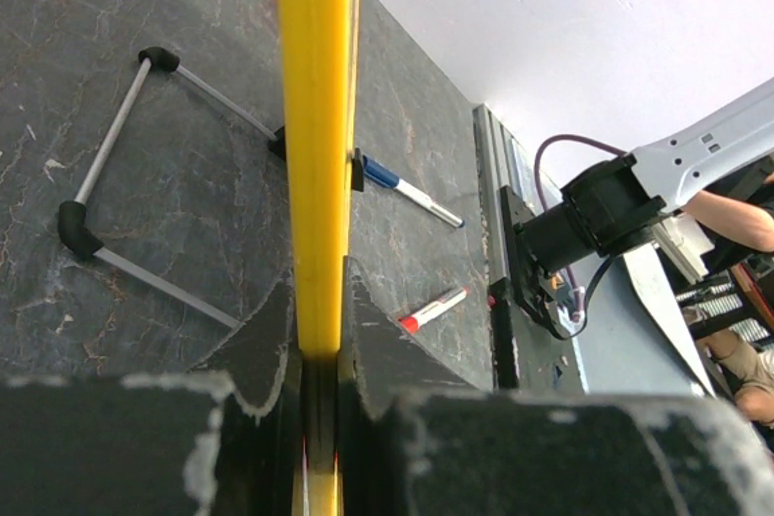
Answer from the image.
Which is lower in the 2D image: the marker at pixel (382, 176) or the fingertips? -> The fingertips.
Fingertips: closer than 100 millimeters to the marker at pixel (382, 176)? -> Nope.
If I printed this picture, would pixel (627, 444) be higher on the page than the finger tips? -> Nope.
